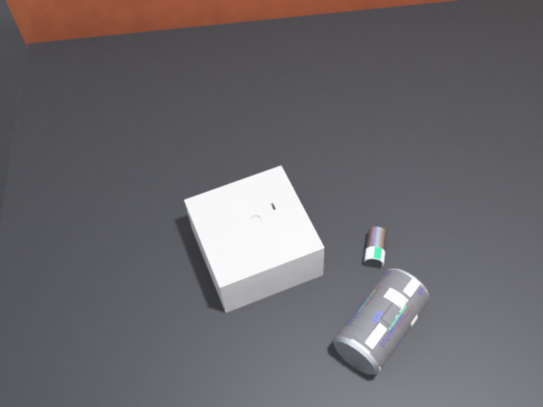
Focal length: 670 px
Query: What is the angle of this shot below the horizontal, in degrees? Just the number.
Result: 56
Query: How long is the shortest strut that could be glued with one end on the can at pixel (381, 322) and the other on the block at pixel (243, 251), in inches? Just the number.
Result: 2.8
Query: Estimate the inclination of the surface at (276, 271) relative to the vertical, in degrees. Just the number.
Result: 0
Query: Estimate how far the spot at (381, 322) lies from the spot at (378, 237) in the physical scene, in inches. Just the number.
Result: 5.8
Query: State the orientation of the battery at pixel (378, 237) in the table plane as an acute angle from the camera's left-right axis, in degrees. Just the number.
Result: 79
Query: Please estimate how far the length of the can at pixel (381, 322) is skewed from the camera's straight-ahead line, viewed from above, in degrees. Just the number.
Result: 42
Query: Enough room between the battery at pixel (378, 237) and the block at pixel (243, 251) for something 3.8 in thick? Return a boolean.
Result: False
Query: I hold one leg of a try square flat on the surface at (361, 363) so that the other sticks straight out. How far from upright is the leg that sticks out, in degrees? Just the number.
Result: 90
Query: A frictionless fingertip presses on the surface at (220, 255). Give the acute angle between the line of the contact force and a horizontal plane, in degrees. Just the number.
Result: 90
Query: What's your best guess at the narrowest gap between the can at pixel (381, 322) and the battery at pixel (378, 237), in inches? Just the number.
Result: 1.0
